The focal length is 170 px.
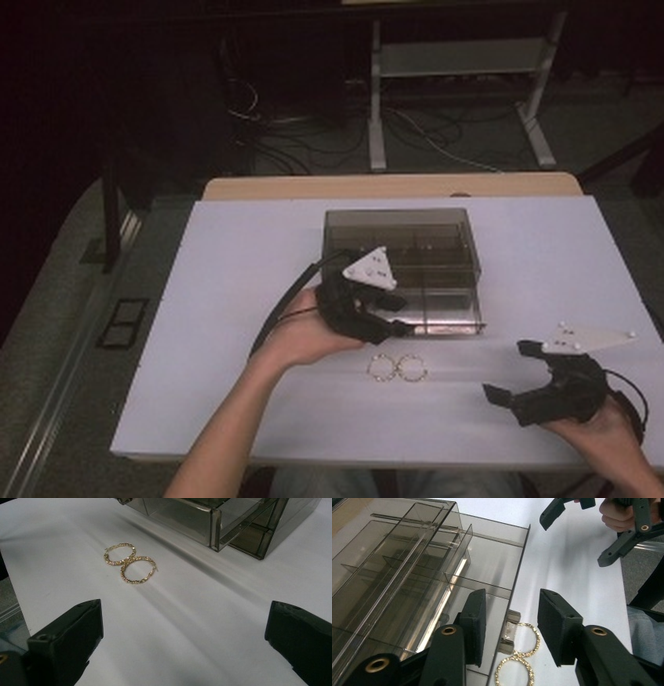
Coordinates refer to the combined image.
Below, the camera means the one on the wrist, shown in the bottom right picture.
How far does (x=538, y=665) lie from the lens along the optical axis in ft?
0.652

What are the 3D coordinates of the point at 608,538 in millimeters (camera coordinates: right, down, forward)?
(198, -96, 302)

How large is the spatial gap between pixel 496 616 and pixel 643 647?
0.827 feet

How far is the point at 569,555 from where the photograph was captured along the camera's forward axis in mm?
284

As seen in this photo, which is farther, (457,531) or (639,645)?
(639,645)

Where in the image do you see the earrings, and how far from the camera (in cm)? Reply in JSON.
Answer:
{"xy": [520, 654], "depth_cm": 20.4}

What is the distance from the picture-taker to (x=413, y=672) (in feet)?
0.202

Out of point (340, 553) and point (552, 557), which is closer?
point (340, 553)

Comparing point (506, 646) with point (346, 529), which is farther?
point (346, 529)

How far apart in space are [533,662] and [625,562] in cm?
119.0

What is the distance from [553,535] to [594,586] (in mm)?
117

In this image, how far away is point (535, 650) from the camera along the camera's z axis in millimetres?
206

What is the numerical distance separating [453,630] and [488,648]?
149 millimetres

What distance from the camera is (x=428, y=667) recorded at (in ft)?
0.171

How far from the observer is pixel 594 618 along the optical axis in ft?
0.742

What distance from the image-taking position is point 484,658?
204mm

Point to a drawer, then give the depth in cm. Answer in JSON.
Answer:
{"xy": [494, 608], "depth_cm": 23.7}

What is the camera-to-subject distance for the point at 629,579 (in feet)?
3.299

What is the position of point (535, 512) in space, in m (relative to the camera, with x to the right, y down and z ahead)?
(0.076, -0.160, 0.339)
